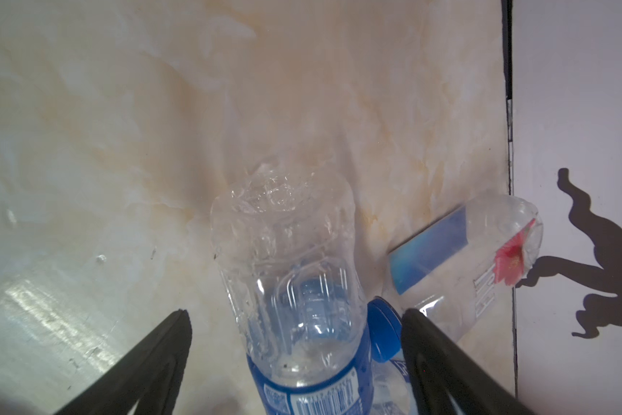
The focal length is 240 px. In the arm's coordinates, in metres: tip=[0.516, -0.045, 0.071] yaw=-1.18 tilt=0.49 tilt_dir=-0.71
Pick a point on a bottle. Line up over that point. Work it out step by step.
Bottle: at (324, 355)
Spot straight below the gripper: (250, 257)
Gap right in the picture ≈ 0.013 m
Gap up in the picture ≈ -0.017 m
Picture right, in the arm's axes = (cos(yaw), sin(yaw)) = (cos(-1.18), sin(-1.18)) = (0.381, -0.925)
Picture up, in the arm's axes = (-sin(yaw), cos(yaw)) = (0.925, 0.381)
Move = gap right × picture right + gap up × picture up = 0.013 × (0.381, -0.925) + (-0.017) × (0.925, 0.381) = (-0.011, -0.019) m
New position = tip + move = (0.516, -0.045) + (-0.011, -0.019) = (0.505, -0.064) m
Distance to move = √((-0.011)² + (-0.019)²) = 0.022 m
Lined up to begin with (within 0.02 m)? 0.022 ≥ 0.02, so no
